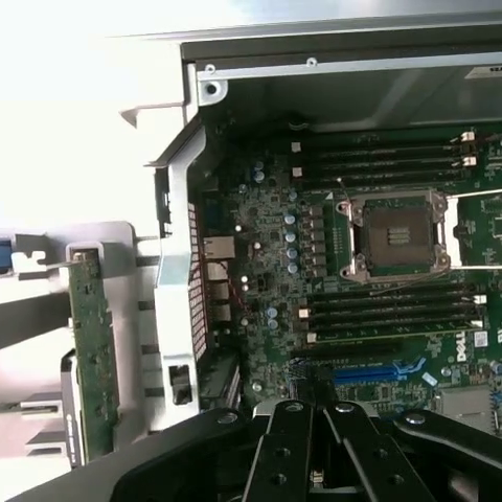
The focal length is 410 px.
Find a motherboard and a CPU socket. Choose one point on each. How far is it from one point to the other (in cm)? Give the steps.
Motherboard: at (387, 258), depth ≈ 35.2 cm
CPU socket: at (396, 229), depth ≈ 35.2 cm
Offset in the image plane ≈ 2.6 cm
Depth offset = 35.2 − 35.2 = 0.0 cm
Total distance = √(offset in the image plane² + depth offset²) = √(2.6² + 0.0²) = 2.6 cm
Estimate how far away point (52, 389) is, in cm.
36.5
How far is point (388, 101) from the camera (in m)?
0.292
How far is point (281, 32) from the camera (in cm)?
19.7
